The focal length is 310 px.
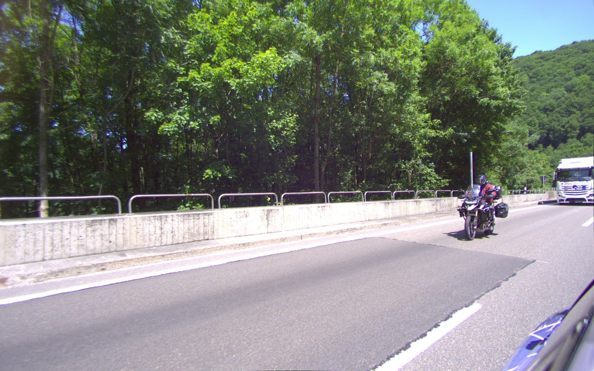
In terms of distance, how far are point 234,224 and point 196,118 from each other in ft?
15.1

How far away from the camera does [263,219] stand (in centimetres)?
860

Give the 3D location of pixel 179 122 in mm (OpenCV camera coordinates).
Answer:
(-3734, -1891, 10126)

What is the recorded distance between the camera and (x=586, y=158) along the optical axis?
26307 mm

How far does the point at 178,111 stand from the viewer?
34.7 ft

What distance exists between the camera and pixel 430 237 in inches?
344

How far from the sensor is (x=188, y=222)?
7.18 meters

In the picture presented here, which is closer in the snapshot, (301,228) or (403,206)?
(301,228)

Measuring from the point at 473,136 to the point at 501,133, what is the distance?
17.7 feet

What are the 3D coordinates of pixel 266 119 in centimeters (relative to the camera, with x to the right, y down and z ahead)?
(-114, -259, 1330)

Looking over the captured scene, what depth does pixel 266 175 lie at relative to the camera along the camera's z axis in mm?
13365

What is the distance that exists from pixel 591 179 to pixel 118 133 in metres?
34.5

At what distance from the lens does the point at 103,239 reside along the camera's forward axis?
602cm

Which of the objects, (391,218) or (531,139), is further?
(531,139)

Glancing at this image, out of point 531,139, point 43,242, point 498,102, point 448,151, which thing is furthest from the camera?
point 531,139

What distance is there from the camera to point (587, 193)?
984 inches

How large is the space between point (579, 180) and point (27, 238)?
34.6 m

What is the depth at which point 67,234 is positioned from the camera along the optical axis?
565 centimetres

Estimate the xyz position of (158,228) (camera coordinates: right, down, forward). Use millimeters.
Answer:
(-2944, 991, 6727)

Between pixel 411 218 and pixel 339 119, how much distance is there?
1048 cm

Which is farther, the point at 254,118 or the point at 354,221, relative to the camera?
the point at 254,118

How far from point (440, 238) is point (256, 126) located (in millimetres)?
7860

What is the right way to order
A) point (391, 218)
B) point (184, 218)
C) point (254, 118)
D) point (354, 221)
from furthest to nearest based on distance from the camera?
point (254, 118), point (391, 218), point (354, 221), point (184, 218)
